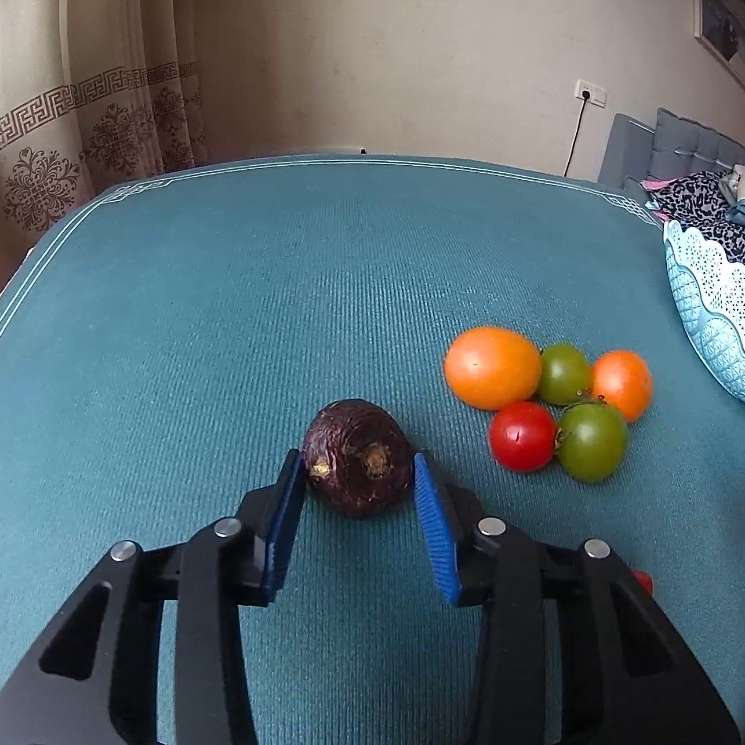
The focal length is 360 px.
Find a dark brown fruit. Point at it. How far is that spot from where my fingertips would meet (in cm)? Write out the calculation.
Where the fingertips would meet: at (356, 466), depth ≈ 13.1 cm
Dark brown fruit: at (358, 464), depth ≈ 11.1 cm
Ahead = object depth − fingertip depth = 11.1 − 13.1 = -2.0 cm
Right of the fingertips ≈ 0.1 cm
Down from the fingertips ≈ -0.6 cm
Distance = √(ahead² + right² + down²) = √((-2.0)² + 0.1² + (-0.6)²) = 2.1 cm
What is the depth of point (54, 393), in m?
0.142
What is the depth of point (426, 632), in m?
0.096
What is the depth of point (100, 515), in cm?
11.0
